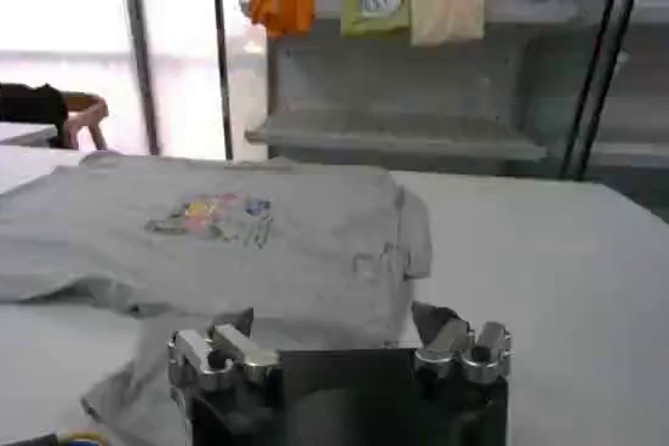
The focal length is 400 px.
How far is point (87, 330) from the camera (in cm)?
30.8
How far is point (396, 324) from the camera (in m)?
0.319
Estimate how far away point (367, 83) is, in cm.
150.9
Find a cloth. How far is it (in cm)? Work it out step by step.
Pixel: (446, 21)
Opposite edges: (411, 23), (484, 23)
Size in pixels = 484 − 411 = 73 px
True size ≈ 19.0 cm
Depth = focal length × true size / size in pixels = 400 × 19.0 / 73 = 104.1 cm
